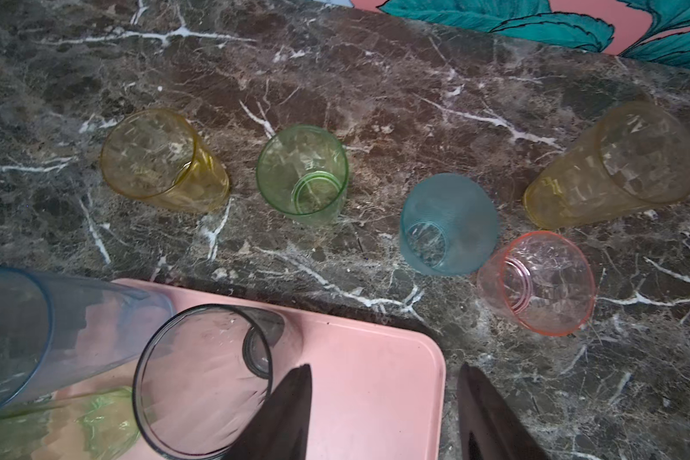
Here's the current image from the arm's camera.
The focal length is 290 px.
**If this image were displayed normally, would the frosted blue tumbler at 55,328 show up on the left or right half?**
left

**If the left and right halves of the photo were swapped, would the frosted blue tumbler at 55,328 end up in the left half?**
no

